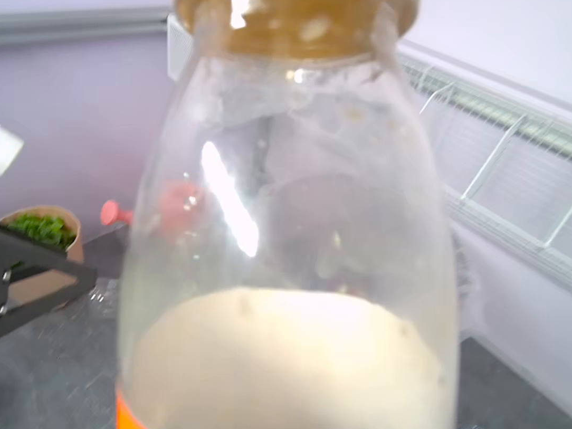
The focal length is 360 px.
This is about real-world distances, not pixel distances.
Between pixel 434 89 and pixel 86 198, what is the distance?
2.202ft

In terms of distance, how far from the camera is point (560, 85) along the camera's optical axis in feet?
1.654

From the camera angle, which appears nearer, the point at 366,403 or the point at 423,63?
the point at 366,403

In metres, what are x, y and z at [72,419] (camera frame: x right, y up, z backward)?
(-0.302, -0.268, -0.490)

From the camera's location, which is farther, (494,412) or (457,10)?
(494,412)

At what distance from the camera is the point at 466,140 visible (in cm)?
61.4

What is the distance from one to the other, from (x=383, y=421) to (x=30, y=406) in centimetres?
61.2

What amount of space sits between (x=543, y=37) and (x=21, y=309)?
659mm

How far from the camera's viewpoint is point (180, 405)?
6.4 centimetres

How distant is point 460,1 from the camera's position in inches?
21.68

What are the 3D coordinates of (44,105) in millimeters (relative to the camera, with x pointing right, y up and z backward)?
(-390, 164, -551)

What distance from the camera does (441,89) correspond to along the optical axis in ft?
1.978

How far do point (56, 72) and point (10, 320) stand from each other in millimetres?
455

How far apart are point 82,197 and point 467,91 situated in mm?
713

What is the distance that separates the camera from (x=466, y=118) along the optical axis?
1.971 feet

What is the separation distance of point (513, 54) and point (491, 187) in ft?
0.633

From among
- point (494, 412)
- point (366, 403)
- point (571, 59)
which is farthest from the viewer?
point (494, 412)

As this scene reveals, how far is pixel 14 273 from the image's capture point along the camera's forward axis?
250 millimetres

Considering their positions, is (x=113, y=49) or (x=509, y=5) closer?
(x=509, y=5)

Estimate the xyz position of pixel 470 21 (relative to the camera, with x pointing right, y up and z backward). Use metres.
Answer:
(0.280, 0.275, -0.551)

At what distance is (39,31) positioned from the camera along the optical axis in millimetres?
489

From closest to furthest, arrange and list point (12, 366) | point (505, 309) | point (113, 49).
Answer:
point (12, 366) → point (113, 49) → point (505, 309)

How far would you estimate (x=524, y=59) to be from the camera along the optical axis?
1.712 feet
